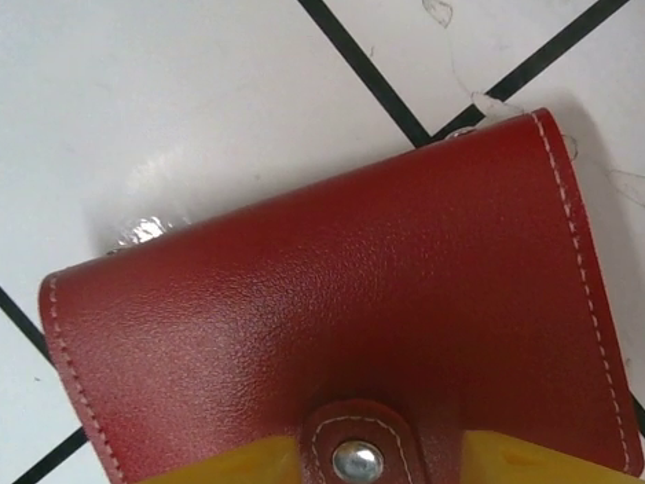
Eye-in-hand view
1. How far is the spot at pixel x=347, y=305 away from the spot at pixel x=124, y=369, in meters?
0.05 m.
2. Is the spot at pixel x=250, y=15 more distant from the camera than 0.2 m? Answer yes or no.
No.
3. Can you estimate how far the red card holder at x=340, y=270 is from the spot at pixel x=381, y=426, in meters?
0.03 m.
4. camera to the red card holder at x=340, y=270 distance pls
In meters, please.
0.10 m.
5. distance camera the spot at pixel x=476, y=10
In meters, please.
0.11 m.
